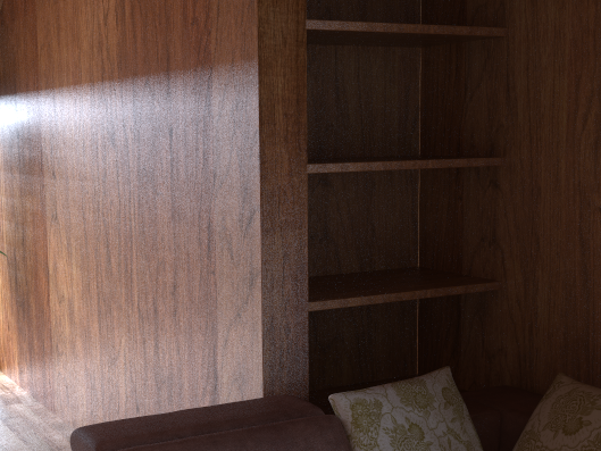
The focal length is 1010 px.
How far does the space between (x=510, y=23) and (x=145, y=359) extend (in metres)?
1.61

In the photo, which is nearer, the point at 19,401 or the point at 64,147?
the point at 64,147

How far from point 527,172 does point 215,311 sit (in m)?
1.00

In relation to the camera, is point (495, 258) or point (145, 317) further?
point (145, 317)

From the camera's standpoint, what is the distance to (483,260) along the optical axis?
319 centimetres

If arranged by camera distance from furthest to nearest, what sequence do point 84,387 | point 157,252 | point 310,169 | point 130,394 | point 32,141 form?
point 32,141, point 84,387, point 130,394, point 157,252, point 310,169

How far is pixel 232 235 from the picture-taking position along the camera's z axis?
9.25 feet

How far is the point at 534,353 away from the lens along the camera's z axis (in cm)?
302

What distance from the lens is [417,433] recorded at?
2494mm

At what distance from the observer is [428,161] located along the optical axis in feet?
9.65

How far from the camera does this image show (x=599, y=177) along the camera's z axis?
2.78 meters

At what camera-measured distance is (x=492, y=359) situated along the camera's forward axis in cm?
318

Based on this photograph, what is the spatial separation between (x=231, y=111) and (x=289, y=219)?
1.12 feet

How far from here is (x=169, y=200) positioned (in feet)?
10.4

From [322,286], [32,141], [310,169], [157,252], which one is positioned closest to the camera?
[310,169]

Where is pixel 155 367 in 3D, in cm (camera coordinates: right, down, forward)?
(-49, 48, 338)

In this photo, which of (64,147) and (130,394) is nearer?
(130,394)

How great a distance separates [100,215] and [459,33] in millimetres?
1527

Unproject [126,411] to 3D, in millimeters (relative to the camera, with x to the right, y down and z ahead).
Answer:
(-640, 685, 3647)

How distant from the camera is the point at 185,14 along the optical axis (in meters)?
3.00

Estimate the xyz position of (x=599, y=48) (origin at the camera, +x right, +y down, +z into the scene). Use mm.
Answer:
(792, -468, 2759)

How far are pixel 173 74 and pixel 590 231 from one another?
131cm

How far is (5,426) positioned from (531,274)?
2.44 meters
